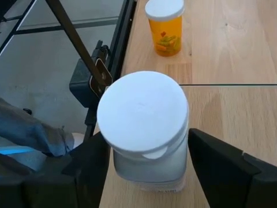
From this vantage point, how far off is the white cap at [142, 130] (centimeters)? 7.1 cm
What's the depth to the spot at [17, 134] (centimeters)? 74.8 cm
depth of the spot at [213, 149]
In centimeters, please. 7.9 cm
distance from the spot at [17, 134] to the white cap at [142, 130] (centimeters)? 84.8 cm
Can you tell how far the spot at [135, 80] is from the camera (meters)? 0.083 m
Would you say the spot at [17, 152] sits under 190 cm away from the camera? yes
